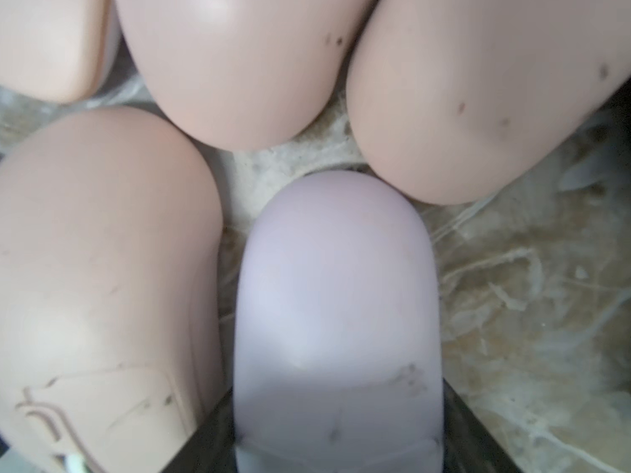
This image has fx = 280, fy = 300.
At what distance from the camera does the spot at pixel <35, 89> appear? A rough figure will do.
9 cm.
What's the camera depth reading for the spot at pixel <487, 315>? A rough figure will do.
9 cm.
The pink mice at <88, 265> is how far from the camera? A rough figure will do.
7 cm.
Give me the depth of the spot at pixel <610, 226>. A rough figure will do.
8 cm.
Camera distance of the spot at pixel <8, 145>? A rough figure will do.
10 cm.
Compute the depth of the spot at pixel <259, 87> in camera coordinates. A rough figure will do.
7 cm.
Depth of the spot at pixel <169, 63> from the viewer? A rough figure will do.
7 cm.
